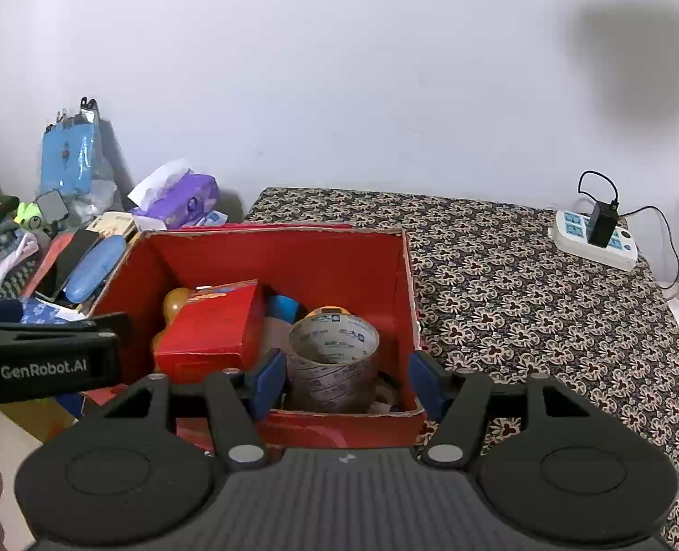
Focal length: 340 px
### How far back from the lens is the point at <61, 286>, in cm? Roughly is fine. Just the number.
45

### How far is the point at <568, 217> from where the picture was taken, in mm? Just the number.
503

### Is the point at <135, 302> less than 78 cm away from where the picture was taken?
Yes.

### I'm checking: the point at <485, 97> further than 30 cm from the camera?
Yes.

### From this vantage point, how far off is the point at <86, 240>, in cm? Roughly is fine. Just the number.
52

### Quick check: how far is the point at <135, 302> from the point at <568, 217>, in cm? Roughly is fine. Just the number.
67

